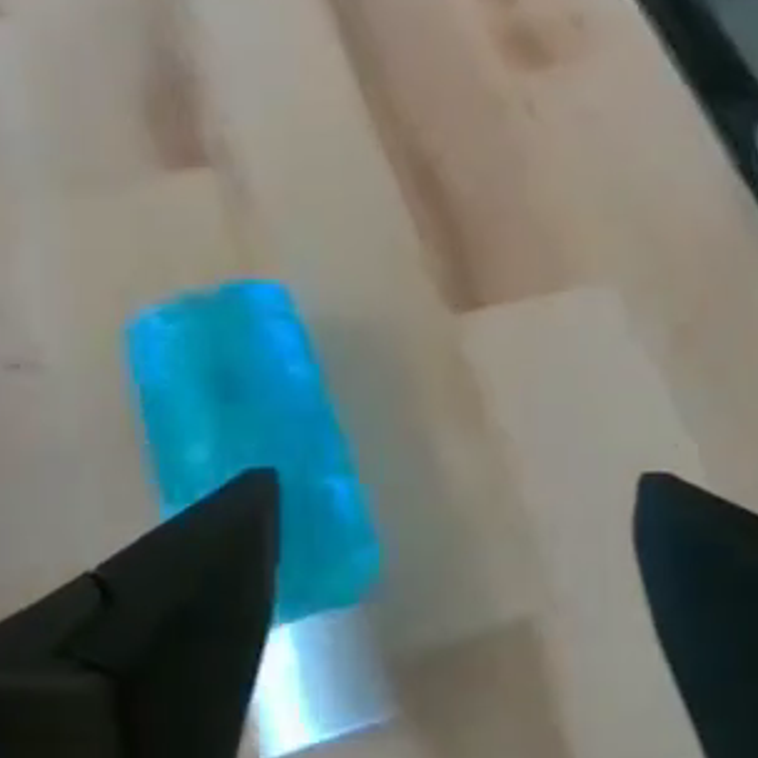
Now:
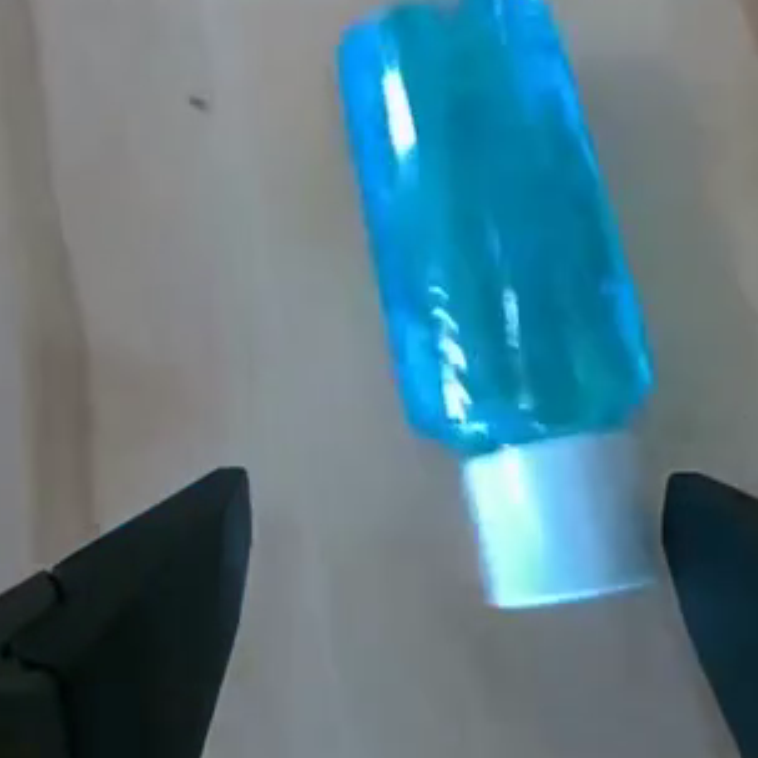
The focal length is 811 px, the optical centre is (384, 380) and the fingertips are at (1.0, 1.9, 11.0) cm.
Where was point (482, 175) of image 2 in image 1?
[241, 417]
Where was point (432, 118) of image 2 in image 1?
[200, 379]
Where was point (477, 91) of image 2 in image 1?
[233, 356]
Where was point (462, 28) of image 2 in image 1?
[221, 313]
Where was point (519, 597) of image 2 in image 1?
[297, 740]
